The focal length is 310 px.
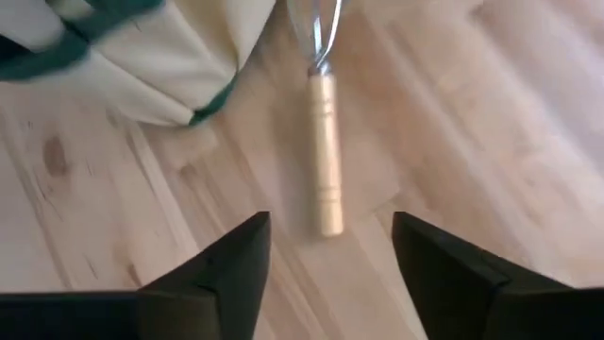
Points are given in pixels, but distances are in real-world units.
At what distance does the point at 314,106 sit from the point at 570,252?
0.16 metres

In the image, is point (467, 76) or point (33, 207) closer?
point (467, 76)

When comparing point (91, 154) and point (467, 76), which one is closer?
point (467, 76)

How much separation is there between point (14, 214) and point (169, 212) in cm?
11.8

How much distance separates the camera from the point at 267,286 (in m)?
0.18

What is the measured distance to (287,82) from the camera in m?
0.20

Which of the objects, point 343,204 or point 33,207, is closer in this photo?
point 343,204

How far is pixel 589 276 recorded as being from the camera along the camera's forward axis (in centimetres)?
16.2

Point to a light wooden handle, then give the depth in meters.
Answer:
(325, 155), 0.188 meters

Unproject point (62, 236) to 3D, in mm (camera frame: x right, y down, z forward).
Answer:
(-167, 46, 207)

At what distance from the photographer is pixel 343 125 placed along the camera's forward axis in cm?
19.5

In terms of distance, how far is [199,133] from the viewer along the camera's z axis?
8.16 inches

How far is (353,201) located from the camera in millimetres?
186

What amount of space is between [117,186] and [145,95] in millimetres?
86

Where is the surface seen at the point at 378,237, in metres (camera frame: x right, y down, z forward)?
(0.043, 0.040, 0.181)

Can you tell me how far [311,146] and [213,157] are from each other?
66mm

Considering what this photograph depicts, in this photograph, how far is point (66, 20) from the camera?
0.11m

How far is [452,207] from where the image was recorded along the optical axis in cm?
17.8
